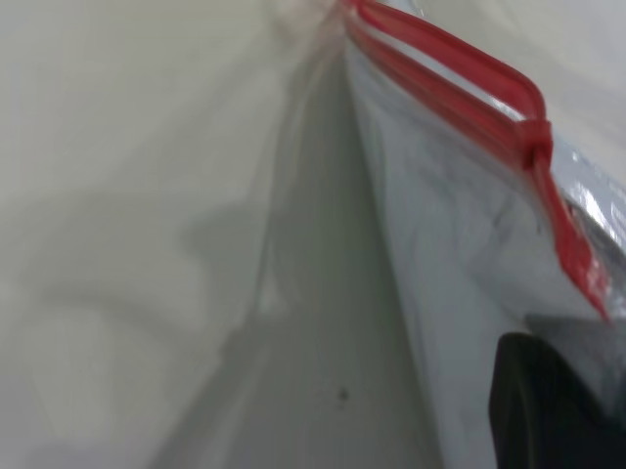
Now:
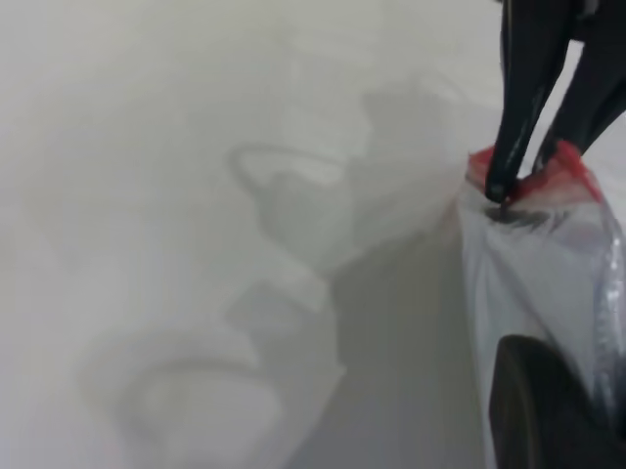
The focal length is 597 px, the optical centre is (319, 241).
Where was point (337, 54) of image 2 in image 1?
out of view
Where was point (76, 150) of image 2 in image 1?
out of view
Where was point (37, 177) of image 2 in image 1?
out of view
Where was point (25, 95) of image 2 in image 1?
out of view
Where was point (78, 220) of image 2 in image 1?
out of view
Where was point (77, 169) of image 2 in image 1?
out of view
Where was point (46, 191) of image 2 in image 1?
out of view
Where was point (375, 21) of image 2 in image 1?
out of view
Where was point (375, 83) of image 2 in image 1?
out of view
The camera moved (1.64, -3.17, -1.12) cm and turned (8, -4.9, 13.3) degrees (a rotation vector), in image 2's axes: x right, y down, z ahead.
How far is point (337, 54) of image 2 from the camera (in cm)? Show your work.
In image 1: out of view, so can't triangulate
Estimated depth ≈ 45.9 cm
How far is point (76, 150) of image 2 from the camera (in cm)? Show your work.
In image 1: out of view, so can't triangulate
Estimated depth ≈ 30.5 cm
